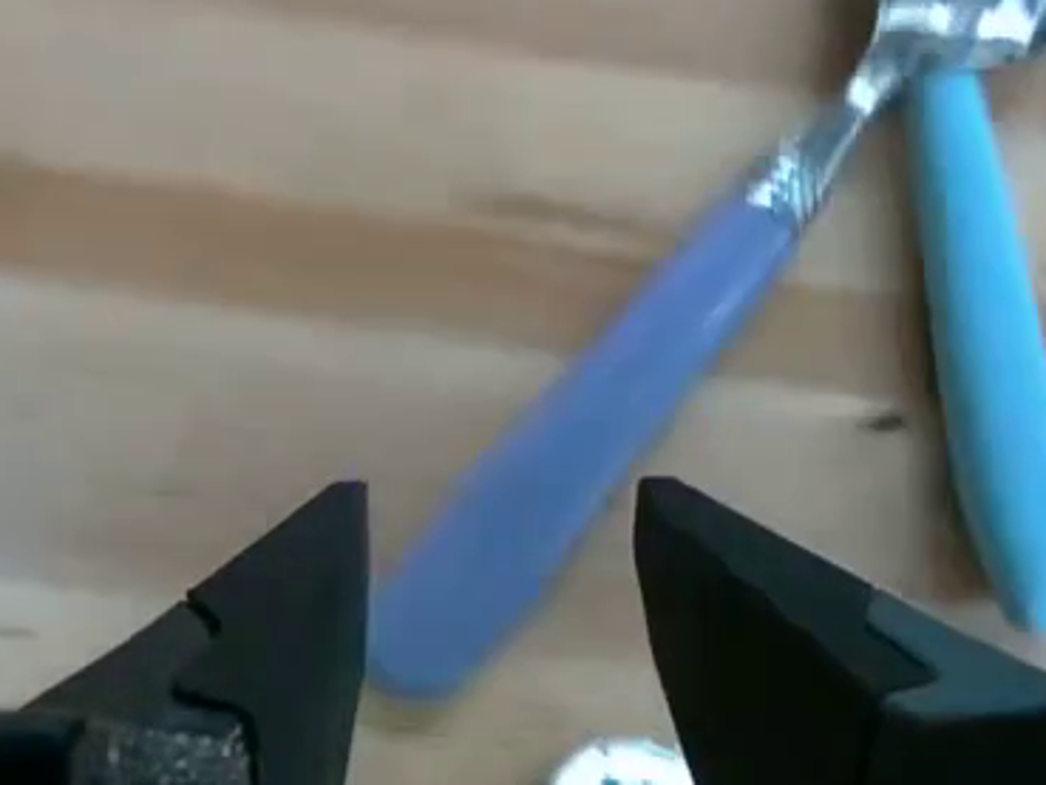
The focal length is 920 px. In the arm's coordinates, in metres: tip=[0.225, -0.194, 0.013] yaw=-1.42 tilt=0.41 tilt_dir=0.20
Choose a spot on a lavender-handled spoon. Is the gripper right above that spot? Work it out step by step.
Lavender-handled spoon: pixel (633, 389)
Going straight down, the gripper lands at: (495, 495)
Gap right in the image ≈ 0.021 m
Gap up in the image ≈ 0.016 m
Image right, in the arm's axes = (cos(yaw), sin(yaw)) = (cos(-1.42), sin(-1.42)) = (0.150, -0.989)
Image up, in the arm's axes = (-sin(yaw), cos(yaw)) = (0.989, 0.150)
Move = gap right × image right + gap up × image up = 0.021 × (0.150, -0.989) + 0.016 × (0.989, 0.150) = (0.019, -0.018) m
Goal = tip + move = (0.225, -0.194) + (0.019, -0.018) = (0.244, -0.212) m
Length of the move = √(0.019² + (-0.018)²) = 0.026 m
Lined up (within 0.02 m)? 0.026 ≥ 0.02, so no
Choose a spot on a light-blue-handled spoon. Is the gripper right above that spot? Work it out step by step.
Light-blue-handled spoon: pixel (985, 389)
Going straight down, the gripper lands at: (495, 495)
Gap right in the image ≈ 0.072 m
Gap up in the image ≈ 0.016 m
Image right, in the arm's axes = (cos(yaw), sin(yaw)) = (cos(-1.42), sin(-1.42)) = (0.150, -0.989)
Image up, in the arm's axes = (-sin(yaw), cos(yaw)) = (0.989, 0.150)
Move = gap right × image right + gap up × image up = 0.072 × (0.150, -0.989) + 0.016 × (0.989, 0.150) = (0.027, -0.069) m
Goal = tip + move = (0.225, -0.194) + (0.027, -0.069) = (0.252, -0.263) m
Length of the move = √(0.027² + (-0.069)²) = 0.074 m
Lined up (within 0.02 m)? 0.074 ≥ 0.02, so no
